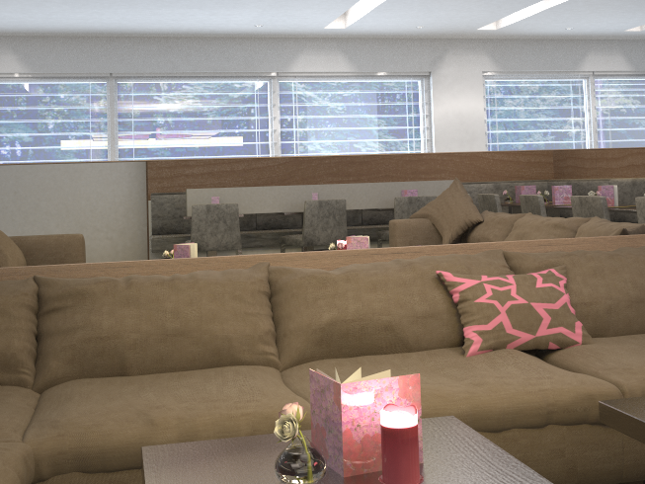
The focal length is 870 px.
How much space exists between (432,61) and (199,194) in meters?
7.36

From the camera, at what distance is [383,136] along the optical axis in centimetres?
989

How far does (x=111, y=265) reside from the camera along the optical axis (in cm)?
282

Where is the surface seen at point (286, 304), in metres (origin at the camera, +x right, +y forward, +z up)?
(-0.11, 2.65, -0.18)

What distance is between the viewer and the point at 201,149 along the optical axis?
9.43 meters

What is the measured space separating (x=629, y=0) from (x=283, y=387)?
683cm

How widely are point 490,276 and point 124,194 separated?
46.7 inches

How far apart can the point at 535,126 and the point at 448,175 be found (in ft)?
25.0

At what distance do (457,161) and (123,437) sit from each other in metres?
1.56

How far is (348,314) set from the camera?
262cm

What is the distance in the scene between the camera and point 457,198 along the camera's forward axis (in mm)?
3075

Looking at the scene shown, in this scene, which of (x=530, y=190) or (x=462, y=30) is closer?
(x=530, y=190)

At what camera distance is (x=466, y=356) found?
8.51 feet

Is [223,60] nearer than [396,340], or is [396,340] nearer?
[396,340]

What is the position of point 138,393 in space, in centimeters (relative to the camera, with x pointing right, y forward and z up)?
(-47, 229, -38)

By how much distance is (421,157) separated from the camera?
303cm

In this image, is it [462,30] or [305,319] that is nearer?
[305,319]

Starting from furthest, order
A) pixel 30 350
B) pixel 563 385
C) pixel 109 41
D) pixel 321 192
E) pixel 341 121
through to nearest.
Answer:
1. pixel 341 121
2. pixel 109 41
3. pixel 321 192
4. pixel 30 350
5. pixel 563 385

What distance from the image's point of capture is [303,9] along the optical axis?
7.84 m

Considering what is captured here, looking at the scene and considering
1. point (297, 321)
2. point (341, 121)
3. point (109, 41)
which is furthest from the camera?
point (341, 121)

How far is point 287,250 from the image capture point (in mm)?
2947

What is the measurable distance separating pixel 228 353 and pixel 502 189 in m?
1.18

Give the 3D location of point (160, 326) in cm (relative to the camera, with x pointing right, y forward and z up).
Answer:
(-46, 251, -23)
